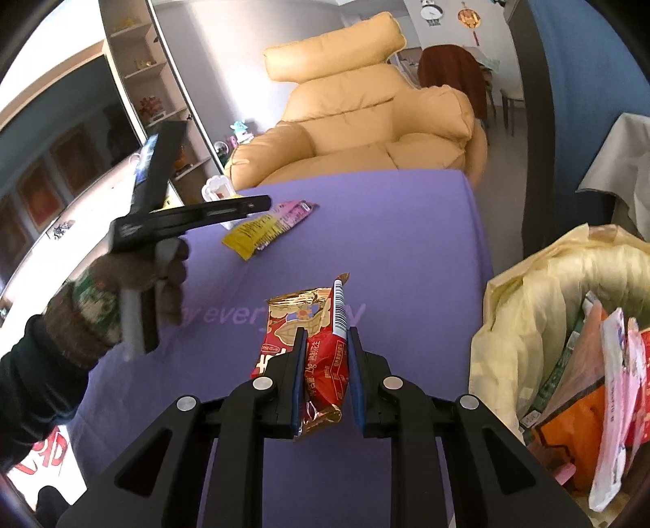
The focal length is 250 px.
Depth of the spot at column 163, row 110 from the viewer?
It's 134.3cm away.
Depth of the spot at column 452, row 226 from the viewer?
It's 23.9cm away.
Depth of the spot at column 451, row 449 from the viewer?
It's 5.6cm away.
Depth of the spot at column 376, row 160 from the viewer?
It's 55.8cm away.
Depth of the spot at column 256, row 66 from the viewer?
It's 191.9cm away.
